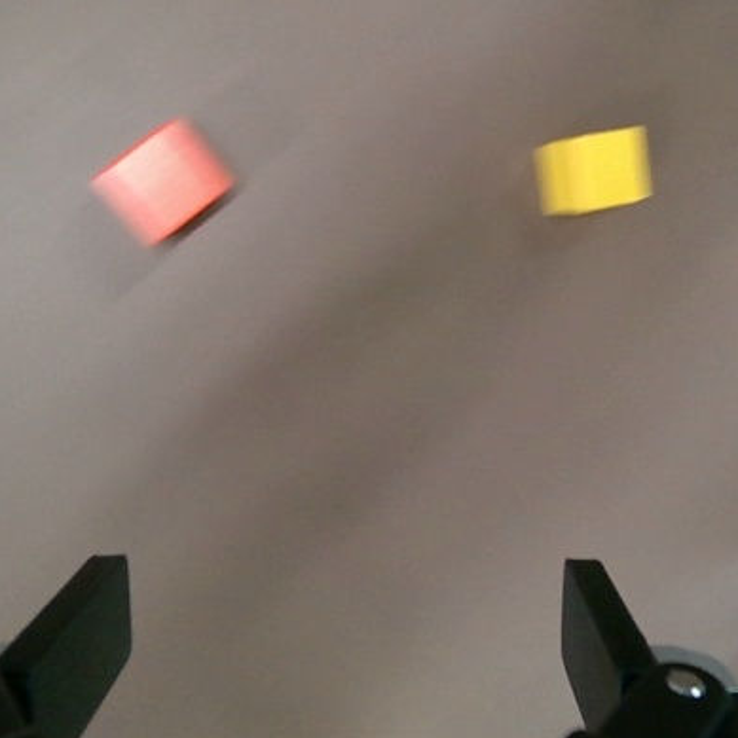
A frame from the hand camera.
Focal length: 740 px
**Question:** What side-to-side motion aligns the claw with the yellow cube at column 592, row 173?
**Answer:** Close to 145 millimetres to the right.

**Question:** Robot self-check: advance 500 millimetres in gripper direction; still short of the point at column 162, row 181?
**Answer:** no

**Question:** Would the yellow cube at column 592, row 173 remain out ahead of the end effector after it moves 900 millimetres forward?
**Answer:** no

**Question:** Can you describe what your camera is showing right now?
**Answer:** Two small blocks, one red and one yellow, sit apart on a plain grey-brown surface. The dark fingers of your gripper show at the bottom left and bottom right, with nothing between them. The picture is slightly blurry.

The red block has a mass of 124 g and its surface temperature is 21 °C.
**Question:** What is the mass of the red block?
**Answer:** The red block has a mass of 124 g.

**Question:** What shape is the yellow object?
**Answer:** A cube.

